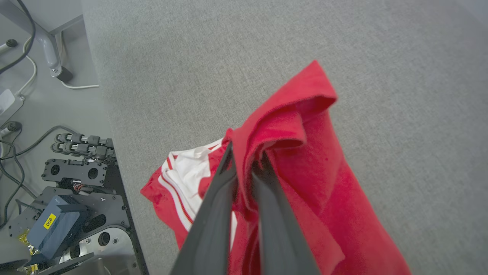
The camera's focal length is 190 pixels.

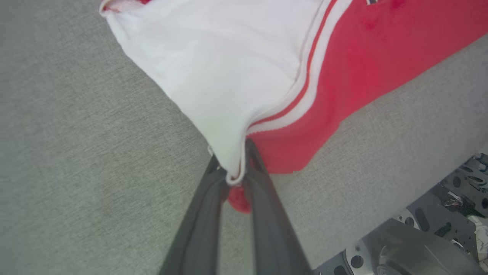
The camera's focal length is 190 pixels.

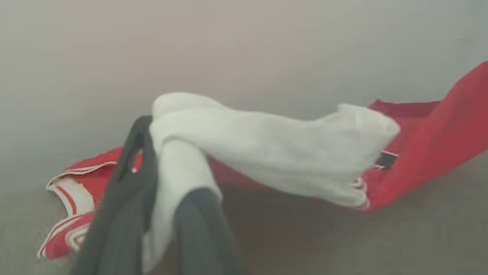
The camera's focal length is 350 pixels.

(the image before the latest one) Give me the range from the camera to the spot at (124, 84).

Roughly 13.8 cm from the viewpoint.

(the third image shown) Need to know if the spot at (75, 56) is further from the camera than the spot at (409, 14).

Nope

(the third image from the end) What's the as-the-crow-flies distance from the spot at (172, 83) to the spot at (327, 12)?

Just about 20.6 cm.

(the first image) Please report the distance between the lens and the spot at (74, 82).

I'd say 69.5 cm.

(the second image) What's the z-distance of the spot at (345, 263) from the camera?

I'd estimate 38.7 cm.

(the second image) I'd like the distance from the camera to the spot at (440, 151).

17.9 cm.

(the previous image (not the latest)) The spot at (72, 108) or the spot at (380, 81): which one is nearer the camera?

The spot at (72, 108) is closer.

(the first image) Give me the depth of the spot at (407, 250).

Roughly 14.4 cm from the viewpoint.

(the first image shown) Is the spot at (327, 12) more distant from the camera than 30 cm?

Nope

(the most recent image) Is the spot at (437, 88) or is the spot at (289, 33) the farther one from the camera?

I think the spot at (437, 88).

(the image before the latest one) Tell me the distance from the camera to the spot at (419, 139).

I'd estimate 17.3 cm.

